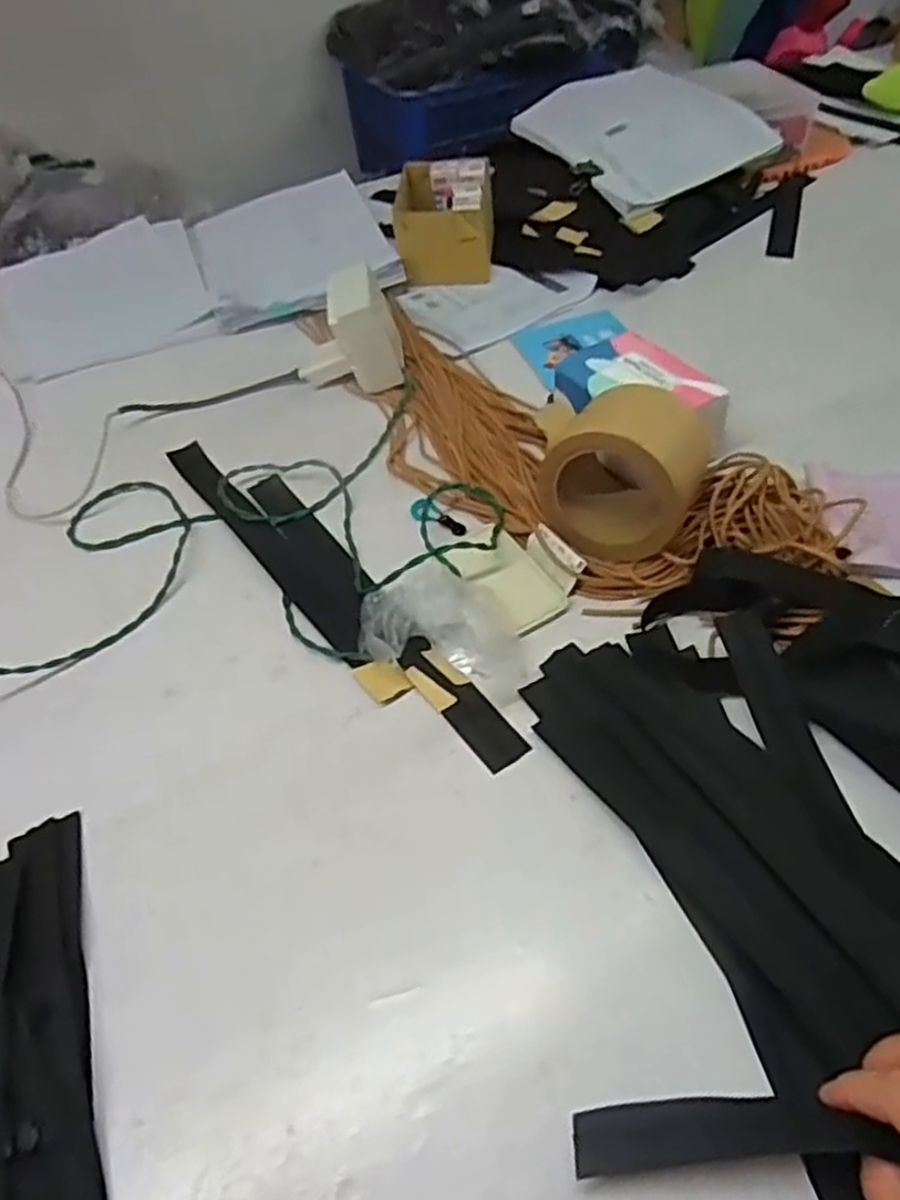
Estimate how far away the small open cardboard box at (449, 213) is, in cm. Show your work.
Edge pixels: (444, 160), (444, 285)
Actual span ≈ 14.3 cm
Span in pixels = 285 - 160 = 125 px
Focal length ≈ 790 px
Distance from the camera = focal length * actual span / span in pixels = 790 * 14.3 / 125 = 90.4 cm
